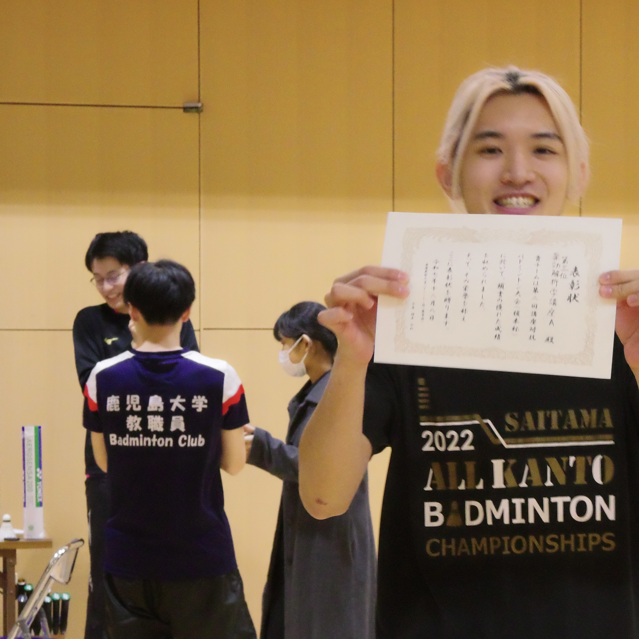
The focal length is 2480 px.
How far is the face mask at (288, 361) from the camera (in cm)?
780.0
